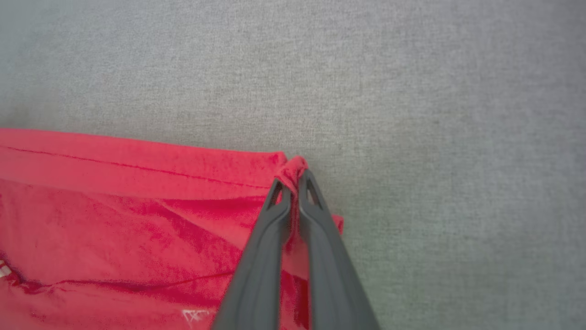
- the surface at <189, 68> / the surface at <140, 23> distance (inches): 4
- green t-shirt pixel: can't see any green t-shirt
- red jersey T-shirt (x, y): <114, 216>
- the surface at <67, 309> observed depth (inches): 6
